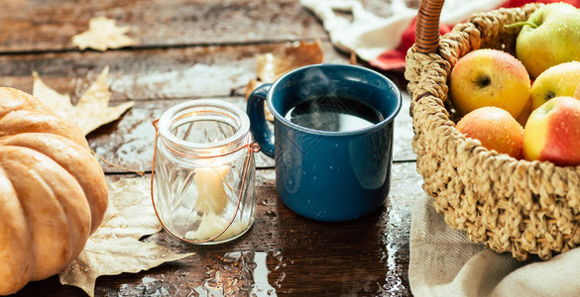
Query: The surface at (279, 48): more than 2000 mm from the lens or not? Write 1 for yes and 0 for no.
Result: 0
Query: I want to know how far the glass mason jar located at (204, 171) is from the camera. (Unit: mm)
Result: 699
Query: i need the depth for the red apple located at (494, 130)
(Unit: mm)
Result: 652
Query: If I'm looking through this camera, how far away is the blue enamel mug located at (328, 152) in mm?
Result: 686
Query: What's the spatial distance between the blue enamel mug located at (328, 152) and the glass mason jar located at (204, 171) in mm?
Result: 91
